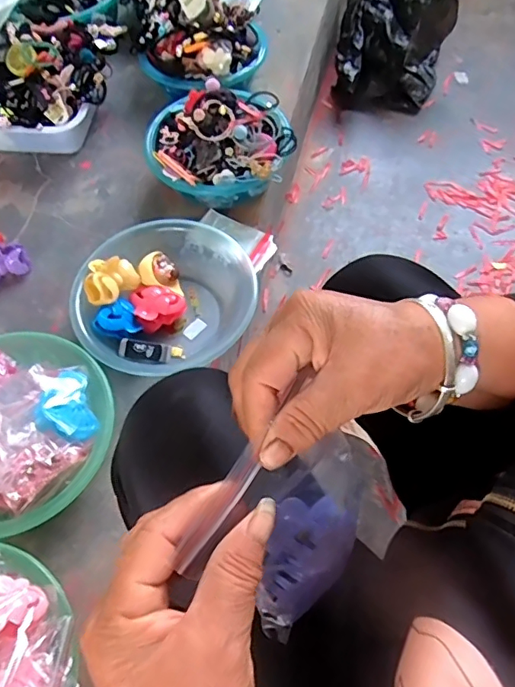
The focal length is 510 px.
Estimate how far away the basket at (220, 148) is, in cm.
78.8
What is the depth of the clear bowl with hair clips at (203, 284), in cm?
70.5
